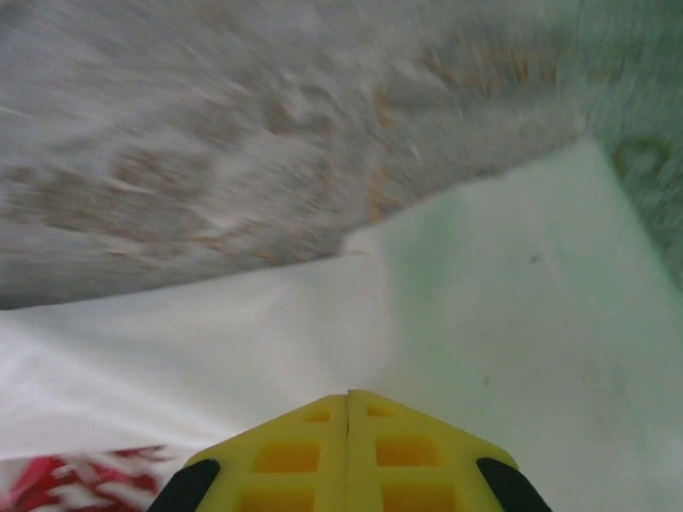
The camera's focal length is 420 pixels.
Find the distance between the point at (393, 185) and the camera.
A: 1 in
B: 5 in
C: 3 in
B
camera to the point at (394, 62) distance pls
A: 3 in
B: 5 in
B
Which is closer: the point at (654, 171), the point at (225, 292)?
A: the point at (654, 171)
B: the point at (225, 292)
A
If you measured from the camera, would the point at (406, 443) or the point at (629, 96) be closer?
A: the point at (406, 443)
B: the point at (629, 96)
A
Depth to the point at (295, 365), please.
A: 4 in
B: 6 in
B
